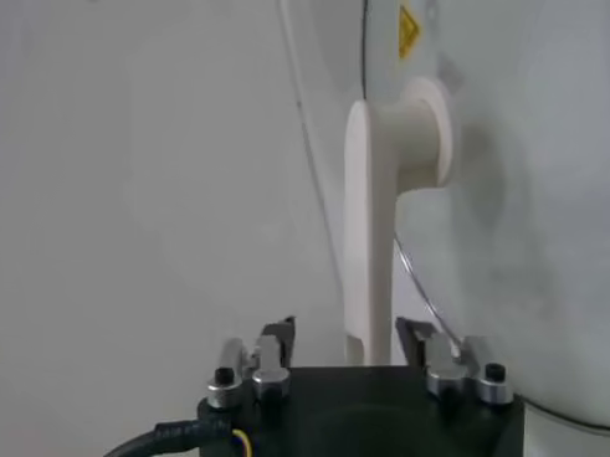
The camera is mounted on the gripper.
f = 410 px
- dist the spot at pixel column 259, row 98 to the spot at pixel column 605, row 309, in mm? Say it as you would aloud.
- Five hundred nine millimetres.
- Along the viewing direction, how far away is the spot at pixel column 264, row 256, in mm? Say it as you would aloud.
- Six hundred millimetres.
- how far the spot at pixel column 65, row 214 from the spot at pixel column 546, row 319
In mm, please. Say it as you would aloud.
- Five hundred fifty-nine millimetres.
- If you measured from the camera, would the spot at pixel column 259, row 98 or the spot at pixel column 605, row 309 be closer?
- The spot at pixel column 605, row 309.
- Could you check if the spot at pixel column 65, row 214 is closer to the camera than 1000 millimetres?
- Yes.
